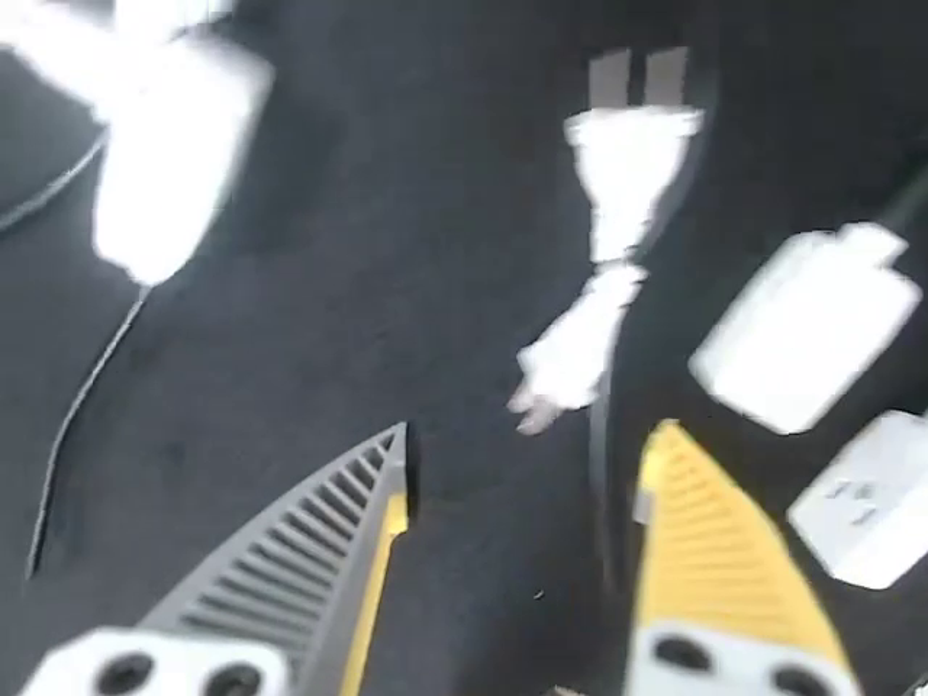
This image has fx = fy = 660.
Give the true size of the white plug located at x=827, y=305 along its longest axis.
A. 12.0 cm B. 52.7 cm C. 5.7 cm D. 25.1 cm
C.
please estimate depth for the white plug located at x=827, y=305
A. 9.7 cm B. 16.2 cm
B.
